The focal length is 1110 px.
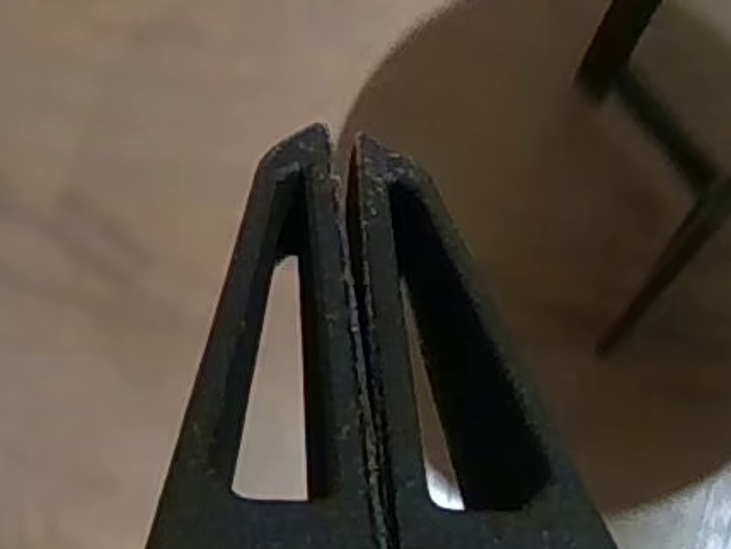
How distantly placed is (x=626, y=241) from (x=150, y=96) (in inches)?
17.63

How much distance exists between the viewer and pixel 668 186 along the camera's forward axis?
1.034 metres

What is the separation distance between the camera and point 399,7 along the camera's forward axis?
1.075m

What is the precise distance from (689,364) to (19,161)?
1.983 feet

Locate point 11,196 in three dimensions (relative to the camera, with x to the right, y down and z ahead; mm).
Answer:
(-314, -69, 946)

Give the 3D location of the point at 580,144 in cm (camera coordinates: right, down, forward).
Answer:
(19.4, -12.3, 104.0)

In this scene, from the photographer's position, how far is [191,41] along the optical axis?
1.034m

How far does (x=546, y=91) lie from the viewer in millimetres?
1056

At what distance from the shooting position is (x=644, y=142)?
1.047 metres

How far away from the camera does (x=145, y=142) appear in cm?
98.1

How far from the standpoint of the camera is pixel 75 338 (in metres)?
0.890

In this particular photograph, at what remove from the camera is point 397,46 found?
3.460ft

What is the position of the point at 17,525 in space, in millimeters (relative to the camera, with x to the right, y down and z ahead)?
(-258, 184, 806)

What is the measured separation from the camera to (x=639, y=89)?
1027mm
